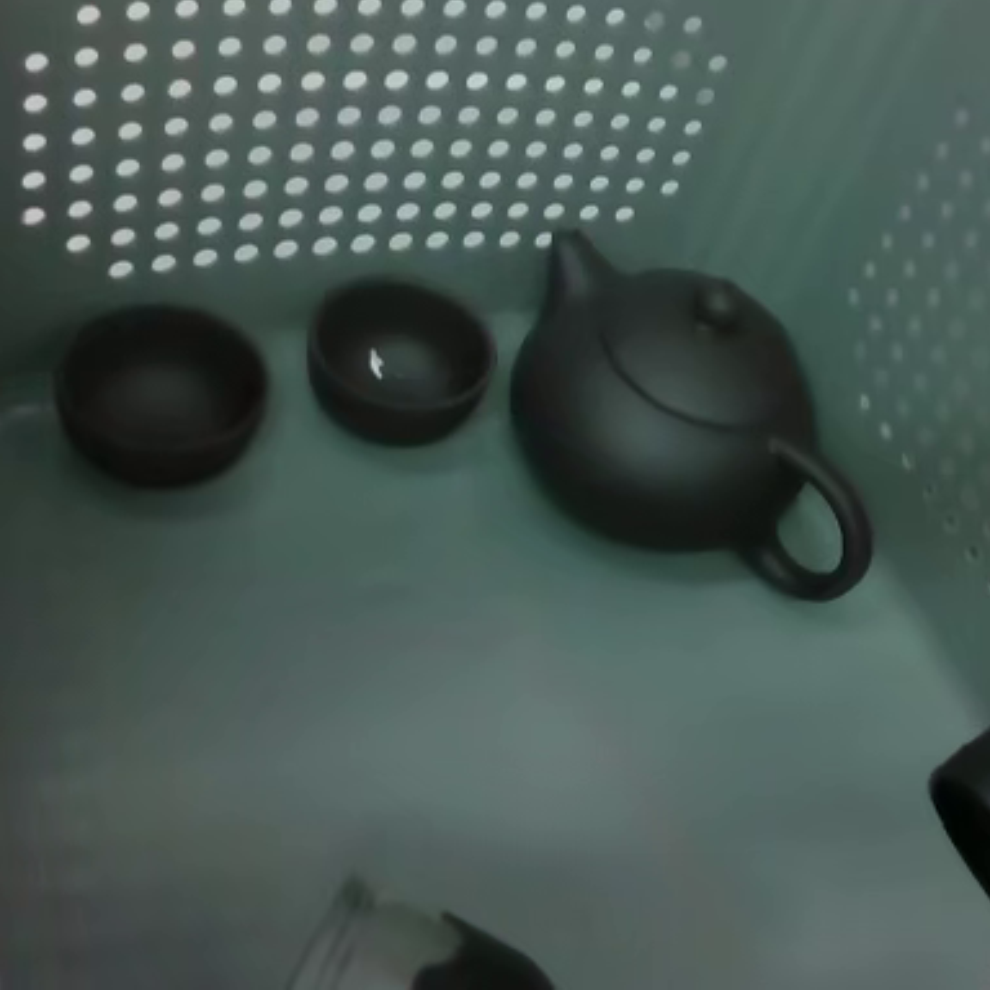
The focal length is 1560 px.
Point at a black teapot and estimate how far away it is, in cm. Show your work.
Location: (650, 411)
Opposite edges: (518, 360), (829, 462)
Apparent size = √((829 - 518)² + (462 - 360)²) = 327 px
True size ≈ 8.4 cm
Depth = focal length × true size / apparent size = 1560 × 8.4 / 327 = 40.1 cm
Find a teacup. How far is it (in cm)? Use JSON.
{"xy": [400, 372], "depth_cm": 40.1}
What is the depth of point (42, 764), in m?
0.324
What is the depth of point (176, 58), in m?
0.330
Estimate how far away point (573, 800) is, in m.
0.354
